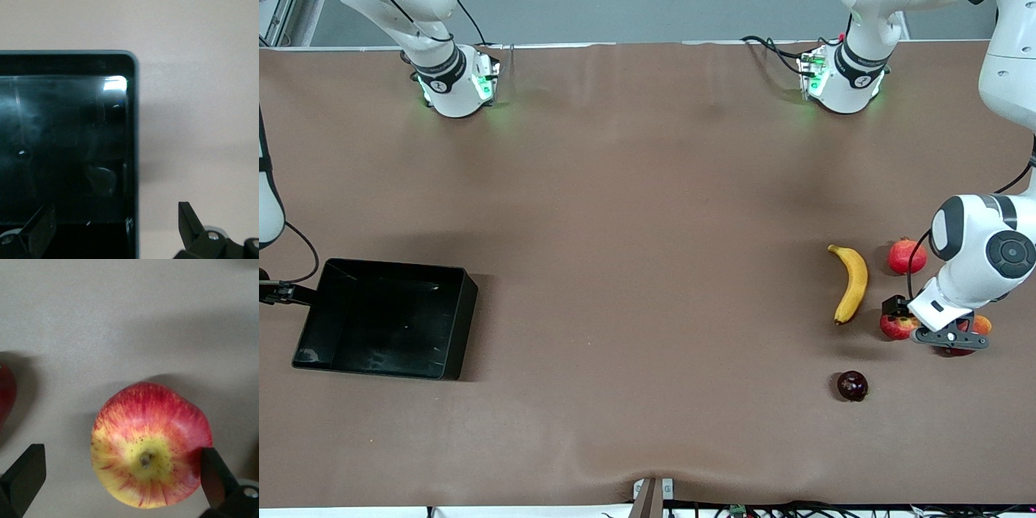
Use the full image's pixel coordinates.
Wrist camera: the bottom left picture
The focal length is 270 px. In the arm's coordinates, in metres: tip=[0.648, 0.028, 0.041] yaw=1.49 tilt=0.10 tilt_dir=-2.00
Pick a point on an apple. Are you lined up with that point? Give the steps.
Apple: pixel (150, 446)
Going straight down, the gripper lands at: (122, 460)
Offset right in the image ≈ 0.018 m
Offset up in the image ≈ 0.015 m
Image right, in the arm's axes = (cos(yaw), sin(yaw)) = (cos(1.49), sin(1.49)) = (0.081, 0.997)
Image up, in the arm's axes = (-sin(yaw), cos(yaw)) = (-0.997, 0.081)
Move = offset right × image right + offset up × image up = 0.018 × (0.081, 0.997) + 0.015 × (-0.997, 0.081) = (-0.013, 0.019) m
Goal = tip + move = (0.648, 0.028) + (-0.013, 0.019) = (0.635, 0.047) m
Length of the move = √((-0.013)² + 0.019²) = 0.023 m
Lined up (within 0.02 m)? 0.023 ≥ 0.02, so no
